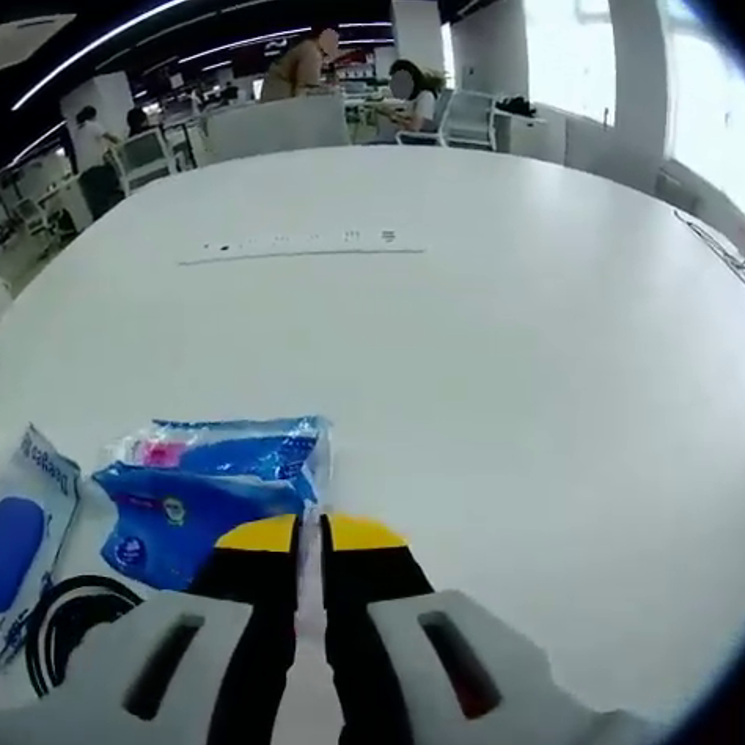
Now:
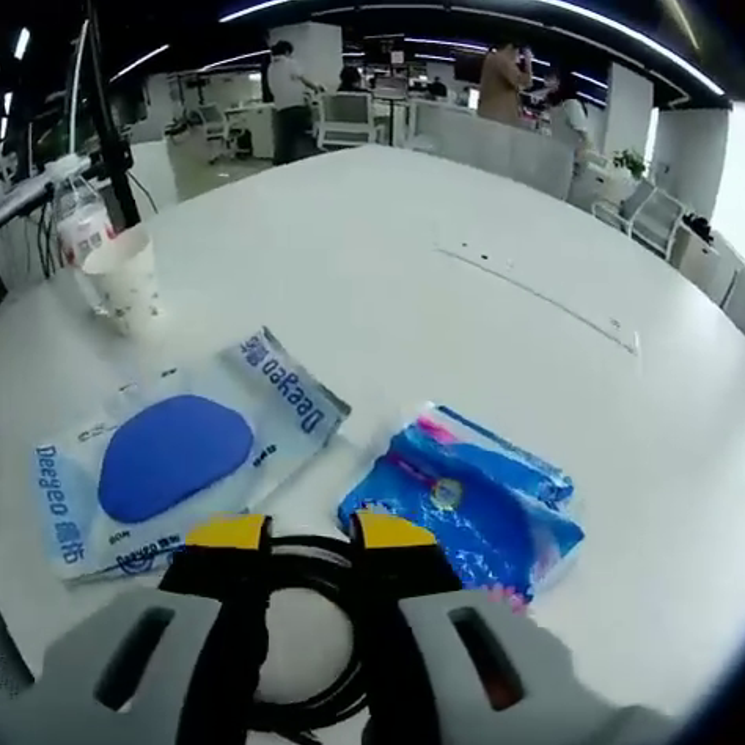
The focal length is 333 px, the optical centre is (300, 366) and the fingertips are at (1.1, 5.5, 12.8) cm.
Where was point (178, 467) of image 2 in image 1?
[12, 558]
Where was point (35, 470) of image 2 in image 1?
out of view
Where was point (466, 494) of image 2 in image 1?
[187, 503]
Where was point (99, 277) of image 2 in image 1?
out of view
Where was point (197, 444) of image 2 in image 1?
[16, 534]
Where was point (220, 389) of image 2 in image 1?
[18, 484]
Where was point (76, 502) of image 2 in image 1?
out of view
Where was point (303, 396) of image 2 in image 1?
[54, 467]
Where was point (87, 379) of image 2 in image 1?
out of view
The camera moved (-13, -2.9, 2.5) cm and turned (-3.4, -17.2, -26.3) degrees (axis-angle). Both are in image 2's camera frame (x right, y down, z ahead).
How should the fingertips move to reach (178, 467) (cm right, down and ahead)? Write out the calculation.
Same point in image 1: (12, 558)
Lens distortion: too large to triangulate
Depth by eye ~ 19.0 cm
Right of the camera ~ -7.6 cm
Down from the camera ~ 6.3 cm
Offset = (right, down, depth) - fingertips = (-7.6, 6.3, 19.0) - (1.1, 5.5, 12.8) = (-8.7, 0.8, 6.2) cm
Would closing now pinch that exact spot? no
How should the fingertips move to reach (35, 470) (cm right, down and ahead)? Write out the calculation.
Same point in image 1: out of view, so can't triangulate
Depth by eye ~ 16.4 cm
Right of the camera ~ -18.0 cm
Down from the camera ~ 7.1 cm
Offset = (right, down, depth) - fingertips = (-18.0, 7.1, 16.4) - (1.1, 5.5, 12.8) = (-19.1, 1.6, 3.6) cm
Would closing now pinch that exact spot? no
